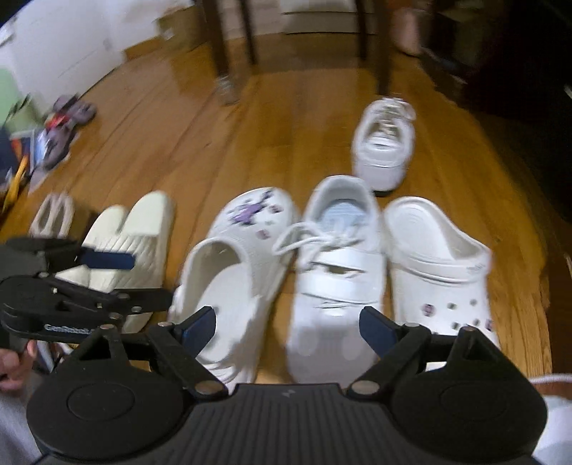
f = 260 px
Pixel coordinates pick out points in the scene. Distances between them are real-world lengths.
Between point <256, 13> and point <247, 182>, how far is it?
about 114.6 centimetres
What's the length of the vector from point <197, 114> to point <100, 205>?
about 38.0 centimetres
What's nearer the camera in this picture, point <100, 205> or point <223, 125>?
point <100, 205>
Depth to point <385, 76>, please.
about 57.2 centimetres
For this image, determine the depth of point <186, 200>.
about 49.4 centimetres
